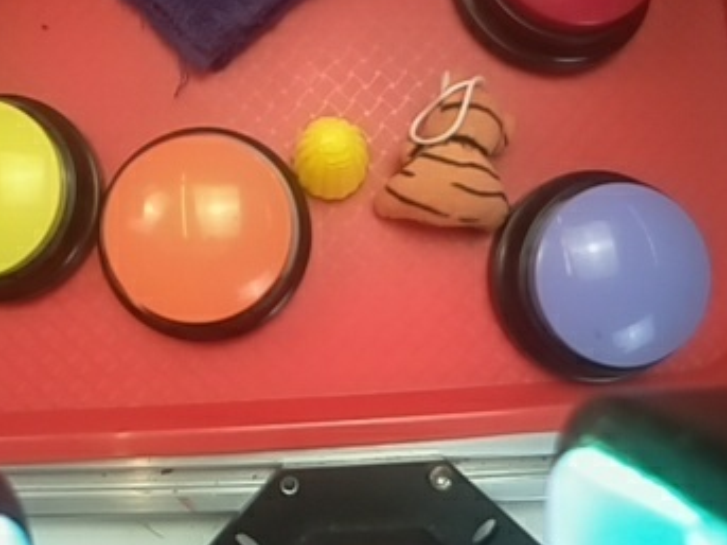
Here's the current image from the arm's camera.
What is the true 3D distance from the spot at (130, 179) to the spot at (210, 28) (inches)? Around 2.9 in.
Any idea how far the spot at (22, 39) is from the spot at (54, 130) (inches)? Around 2.3 in.
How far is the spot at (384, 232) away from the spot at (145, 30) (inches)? Around 5.3 in.
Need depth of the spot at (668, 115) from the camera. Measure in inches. Around 12.5 in.
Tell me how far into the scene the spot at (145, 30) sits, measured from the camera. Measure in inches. Around 11.5 in.
